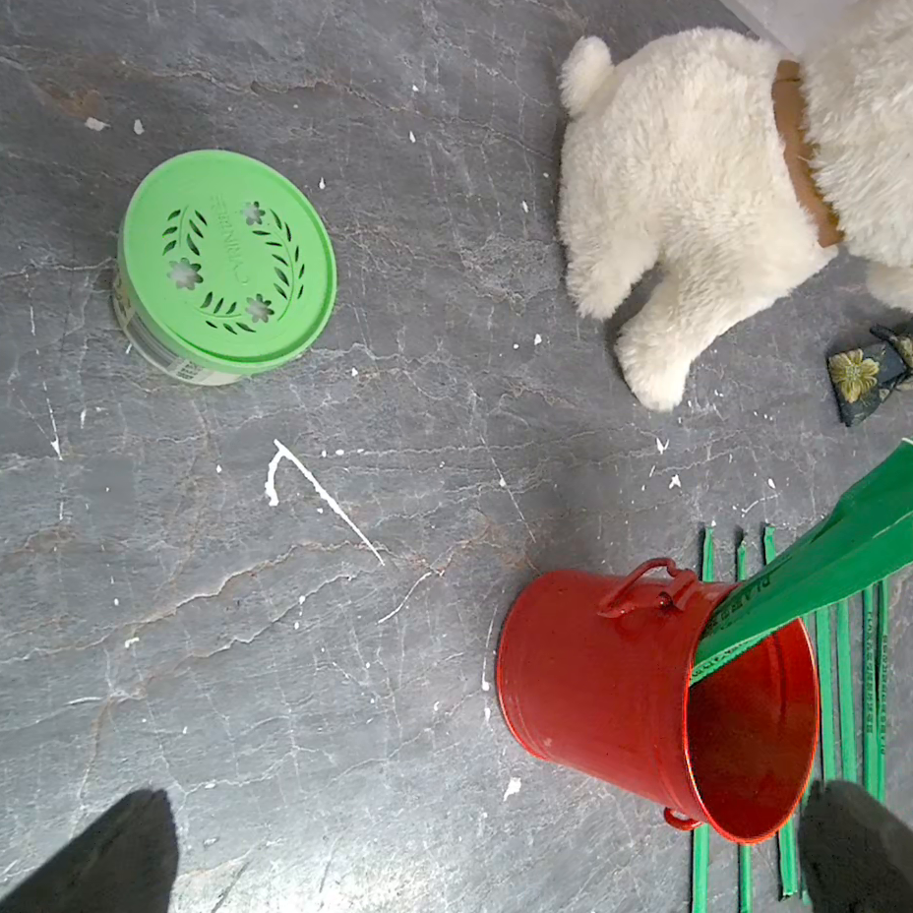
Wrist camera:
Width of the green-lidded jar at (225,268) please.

6.8 centimeters

